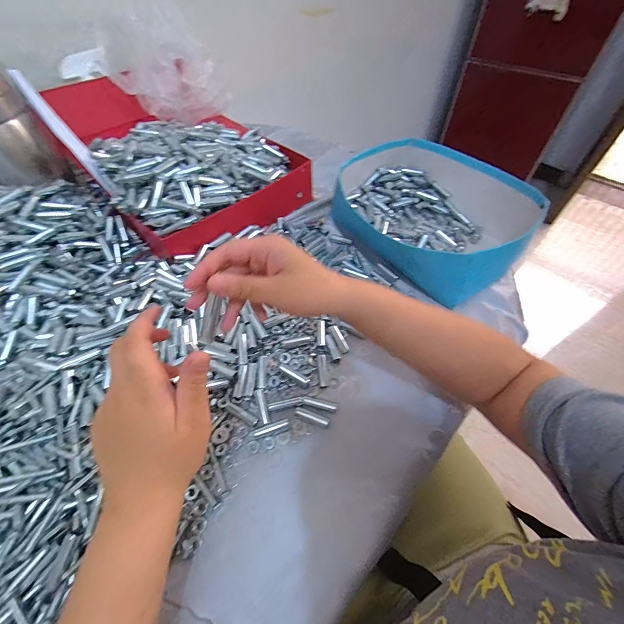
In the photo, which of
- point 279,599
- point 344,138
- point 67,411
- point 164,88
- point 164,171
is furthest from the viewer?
point 344,138

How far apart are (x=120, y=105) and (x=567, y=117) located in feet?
6.523

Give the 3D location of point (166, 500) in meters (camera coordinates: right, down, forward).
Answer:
(-0.096, 0.124, 0.199)

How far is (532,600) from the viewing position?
0.203 m

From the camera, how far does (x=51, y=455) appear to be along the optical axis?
306mm

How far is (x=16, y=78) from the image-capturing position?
18.22 inches

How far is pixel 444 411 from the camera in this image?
35.2 centimetres

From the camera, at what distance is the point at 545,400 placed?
25.0cm

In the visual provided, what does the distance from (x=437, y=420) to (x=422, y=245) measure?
273mm

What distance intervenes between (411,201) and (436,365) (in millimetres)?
379

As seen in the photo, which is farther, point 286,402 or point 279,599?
point 286,402

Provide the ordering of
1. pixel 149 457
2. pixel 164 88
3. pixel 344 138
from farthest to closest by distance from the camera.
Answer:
pixel 344 138 → pixel 164 88 → pixel 149 457

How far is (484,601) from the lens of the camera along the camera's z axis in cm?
22.0

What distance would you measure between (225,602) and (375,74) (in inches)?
80.11

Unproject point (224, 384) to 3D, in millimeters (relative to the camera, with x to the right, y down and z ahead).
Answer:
(-102, 84, 352)

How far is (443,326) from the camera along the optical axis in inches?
10.84

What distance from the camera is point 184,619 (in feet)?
0.809

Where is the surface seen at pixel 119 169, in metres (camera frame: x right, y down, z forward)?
(-0.292, -0.216, 0.459)

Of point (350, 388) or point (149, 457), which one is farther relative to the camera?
point (350, 388)

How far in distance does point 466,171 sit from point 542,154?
186.2 cm

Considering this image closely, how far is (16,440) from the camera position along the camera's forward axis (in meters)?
0.311

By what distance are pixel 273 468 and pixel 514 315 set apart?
38.5cm

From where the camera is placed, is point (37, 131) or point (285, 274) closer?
point (285, 274)
